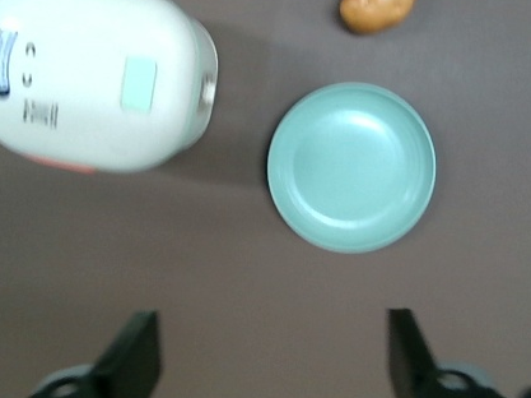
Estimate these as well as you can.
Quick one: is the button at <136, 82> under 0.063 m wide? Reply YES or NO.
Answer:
YES.
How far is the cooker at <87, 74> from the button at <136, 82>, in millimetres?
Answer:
42
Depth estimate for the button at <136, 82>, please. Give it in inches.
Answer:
16.1
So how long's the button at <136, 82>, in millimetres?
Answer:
46
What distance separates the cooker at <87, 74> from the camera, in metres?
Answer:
0.408
